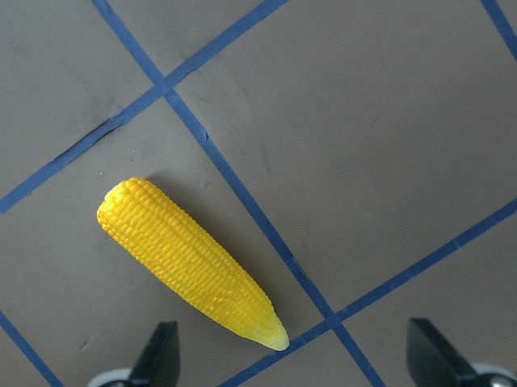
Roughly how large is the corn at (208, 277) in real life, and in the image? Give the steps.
Physical span ≈ 18.2 cm
Endpoints: (111, 191), (286, 347)
Span in the image = √((286 - 111)² + (347 - 191)²) = 234 px
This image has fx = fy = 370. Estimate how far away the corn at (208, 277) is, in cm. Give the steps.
Depth = focal length × physical span / span in the image = 370 × 18.2 / 234 = 28.8 cm
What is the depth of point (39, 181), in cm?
30.9
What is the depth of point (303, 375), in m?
0.329
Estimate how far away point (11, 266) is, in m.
0.320
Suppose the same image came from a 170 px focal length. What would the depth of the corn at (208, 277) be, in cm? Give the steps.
Depth = focal length × physical span / span in the image = 170 × 18.2 / 234 = 13.2 cm
